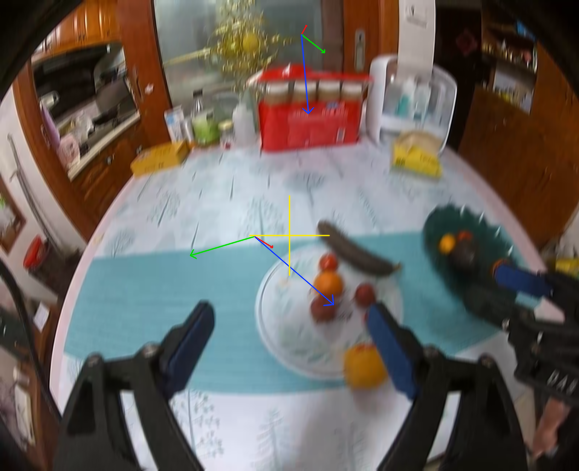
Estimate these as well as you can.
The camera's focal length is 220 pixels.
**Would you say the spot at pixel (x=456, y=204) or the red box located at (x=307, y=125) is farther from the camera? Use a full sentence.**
Measured from the camera, the farther of the spot at pixel (x=456, y=204) and the red box located at (x=307, y=125) is the red box located at (x=307, y=125).

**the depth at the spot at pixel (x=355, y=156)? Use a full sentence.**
The spot at pixel (x=355, y=156) lies at roughly 55.0 cm from the camera.

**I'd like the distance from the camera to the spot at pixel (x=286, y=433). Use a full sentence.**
The distance between the lens and the spot at pixel (x=286, y=433) is 18.4 cm.

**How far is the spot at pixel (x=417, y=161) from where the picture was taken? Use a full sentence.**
Relative to the camera, the spot at pixel (x=417, y=161) sits at a depth of 44.8 cm.

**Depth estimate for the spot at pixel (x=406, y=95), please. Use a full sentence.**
In this image, the depth of the spot at pixel (x=406, y=95) is roughly 49.7 cm.

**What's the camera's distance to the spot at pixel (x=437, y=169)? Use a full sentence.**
In this image, the depth of the spot at pixel (x=437, y=169) is roughly 43.4 cm.

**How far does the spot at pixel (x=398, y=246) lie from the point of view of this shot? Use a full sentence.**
From the lens, the spot at pixel (x=398, y=246) is about 34.9 cm away.

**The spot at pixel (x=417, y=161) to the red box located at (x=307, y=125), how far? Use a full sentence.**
The distance of the spot at pixel (x=417, y=161) from the red box located at (x=307, y=125) is about 29.2 cm.

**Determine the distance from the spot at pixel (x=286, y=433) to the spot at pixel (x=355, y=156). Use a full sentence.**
The spot at pixel (x=286, y=433) and the spot at pixel (x=355, y=156) are 61.0 cm apart.

